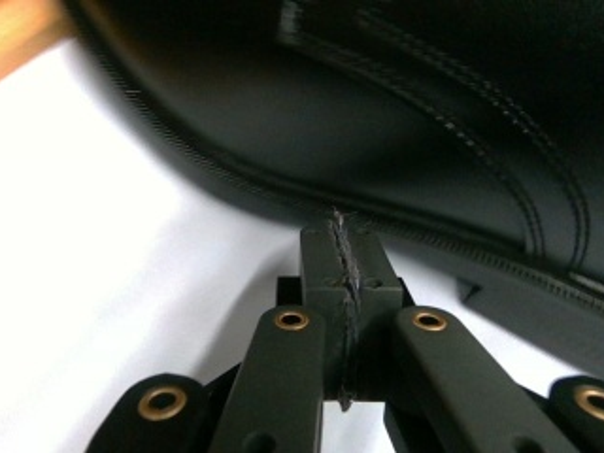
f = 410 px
[request] Give me the depth of point 382,46. Use centimetres. Return JSON.
[reply] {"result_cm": 9.7}
[request] As seen in the photo, which lies farther from the camera: point 204,301 or point 287,353? Return JSON.
[reply] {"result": "point 204,301"}
[request] how far point 287,353 from point 382,46
Use centimetres. Return JSON.
[reply] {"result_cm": 7.4}
[request] quick q: point 117,104 farther from cam than point 457,187? Return JSON.
[reply] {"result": true}
